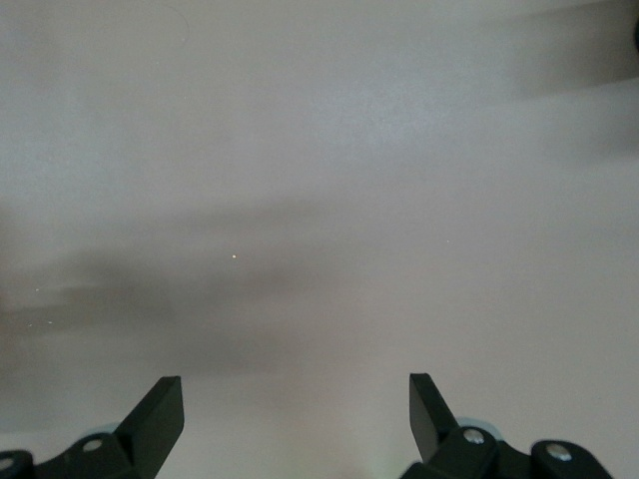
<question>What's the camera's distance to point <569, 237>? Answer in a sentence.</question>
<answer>The distance between the lens and point <569, 237> is 54.1 cm.</answer>
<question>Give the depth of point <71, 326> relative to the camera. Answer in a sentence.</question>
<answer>The estimated depth of point <71, 326> from the camera is 59.6 cm.</answer>
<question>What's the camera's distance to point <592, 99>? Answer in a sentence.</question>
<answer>The scene depth at point <592, 99> is 50.1 cm.</answer>
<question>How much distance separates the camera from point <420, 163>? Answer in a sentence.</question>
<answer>From the lens, point <420, 163> is about 52.6 cm away.</answer>
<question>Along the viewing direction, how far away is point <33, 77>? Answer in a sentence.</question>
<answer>Point <33, 77> appears at a camera distance of 51.7 cm.</answer>
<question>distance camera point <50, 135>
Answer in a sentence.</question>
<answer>Point <50, 135> has a depth from the camera of 53.2 cm.</answer>
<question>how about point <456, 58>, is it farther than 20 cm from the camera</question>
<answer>Yes.</answer>
